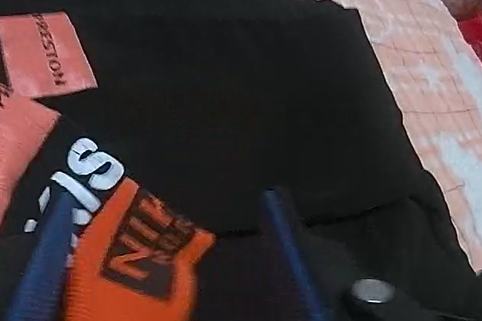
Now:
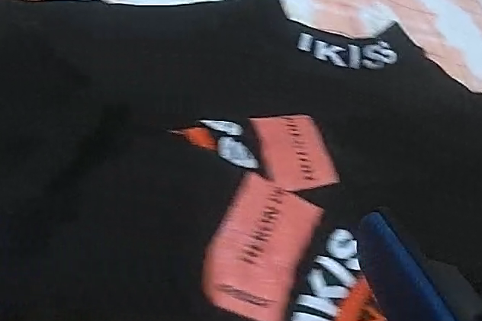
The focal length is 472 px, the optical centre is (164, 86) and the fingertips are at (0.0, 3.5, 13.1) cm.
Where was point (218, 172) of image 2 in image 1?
out of view
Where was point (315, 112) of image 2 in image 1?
[78, 11]
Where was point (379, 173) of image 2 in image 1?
[158, 77]
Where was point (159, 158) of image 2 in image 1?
out of view
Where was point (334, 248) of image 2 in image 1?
[74, 163]
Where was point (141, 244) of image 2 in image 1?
out of view
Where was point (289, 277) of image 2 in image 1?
[4, 195]
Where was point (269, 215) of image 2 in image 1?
out of view
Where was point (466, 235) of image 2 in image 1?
[284, 151]
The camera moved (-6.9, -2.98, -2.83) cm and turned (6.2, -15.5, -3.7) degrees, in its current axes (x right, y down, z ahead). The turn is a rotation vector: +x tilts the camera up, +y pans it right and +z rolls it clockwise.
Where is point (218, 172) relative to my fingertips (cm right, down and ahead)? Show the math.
Match in image 1: out of view, so can't triangulate
Depth by eye ≈ 21.6 cm
Right of the camera = (x − centre x) × depth / focal length = (218 − 164) × 21.6 / 472 = 2.5 cm
Down from the camera = (y − centre y) × depth / focal length = (172 − 86) × 21.6 / 472 = 3.9 cm
From the fingertips = (right, down, depth) − fingertips = (2.5, 3.9, 21.6) − (0.0, 3.5, 13.1) = (2.5, 0.4, 8.5) cm
Between the fingers? no
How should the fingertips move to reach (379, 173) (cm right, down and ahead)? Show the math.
Match in image 1: (158, 77)
Lens distortion: too large to triangulate
Depth by eye ≈ 25.8 cm
Right of the camera ≈ 12.9 cm
Down from the camera ≈ 5.2 cm
From the fingertips = (right, down, depth) − fingertips = (12.9, 5.2, 25.8) − (0.0, 3.5, 13.1) = (12.9, 1.7, 12.7) cm
Between the fingers? no
